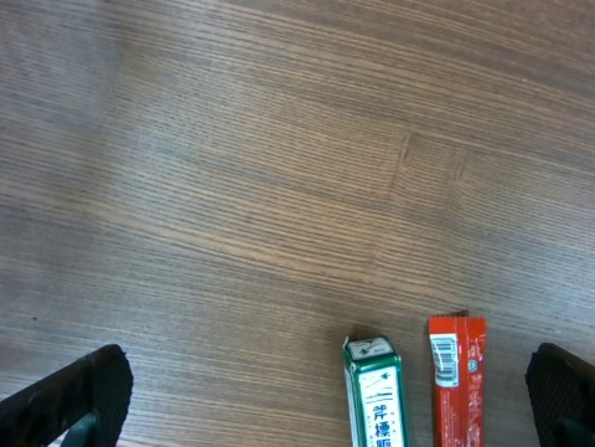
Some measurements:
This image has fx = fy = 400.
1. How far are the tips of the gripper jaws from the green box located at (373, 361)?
13.7cm
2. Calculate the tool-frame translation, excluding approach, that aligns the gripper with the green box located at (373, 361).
right: 2.4cm, down: 9.4cm
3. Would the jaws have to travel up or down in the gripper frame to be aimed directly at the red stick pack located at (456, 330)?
down
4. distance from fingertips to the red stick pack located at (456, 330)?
17.4cm
